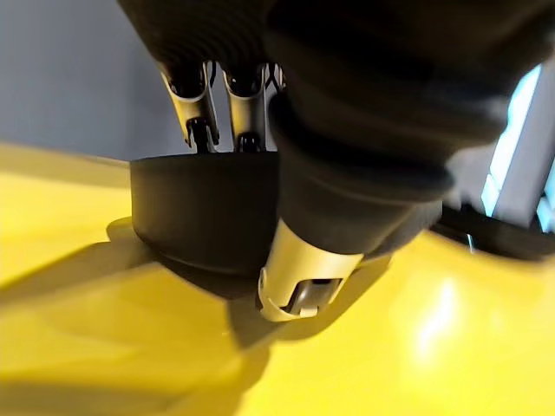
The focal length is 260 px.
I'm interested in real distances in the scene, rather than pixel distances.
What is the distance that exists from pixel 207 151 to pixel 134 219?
0.064m

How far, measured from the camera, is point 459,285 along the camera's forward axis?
0.181m

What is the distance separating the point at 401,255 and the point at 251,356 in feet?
0.484

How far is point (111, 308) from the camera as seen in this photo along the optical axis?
123 millimetres

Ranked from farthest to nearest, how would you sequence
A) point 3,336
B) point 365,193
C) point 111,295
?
point 111,295 > point 3,336 > point 365,193

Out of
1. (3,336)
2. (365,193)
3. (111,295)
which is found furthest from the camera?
(111,295)

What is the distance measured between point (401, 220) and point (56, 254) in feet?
0.643

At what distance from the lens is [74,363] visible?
0.098 metres

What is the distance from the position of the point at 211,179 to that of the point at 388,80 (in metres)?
0.090

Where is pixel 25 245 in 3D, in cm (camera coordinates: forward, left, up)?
(16.8, 16.6, -1.9)

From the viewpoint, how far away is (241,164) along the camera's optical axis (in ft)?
0.387

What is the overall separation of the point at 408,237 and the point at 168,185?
0.115 metres

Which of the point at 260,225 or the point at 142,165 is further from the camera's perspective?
the point at 142,165

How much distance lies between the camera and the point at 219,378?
10.9 centimetres

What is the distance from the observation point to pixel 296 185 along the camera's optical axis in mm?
66

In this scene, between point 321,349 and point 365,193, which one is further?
point 321,349

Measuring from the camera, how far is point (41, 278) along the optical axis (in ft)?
0.458

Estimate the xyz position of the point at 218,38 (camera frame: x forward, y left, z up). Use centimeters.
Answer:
(6.2, 1.5, 4.2)

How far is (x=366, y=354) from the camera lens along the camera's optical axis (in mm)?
118

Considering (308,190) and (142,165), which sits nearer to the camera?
(308,190)

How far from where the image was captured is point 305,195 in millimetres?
66

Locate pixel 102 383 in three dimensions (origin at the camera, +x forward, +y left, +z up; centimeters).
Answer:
(9.3, 6.5, -6.0)
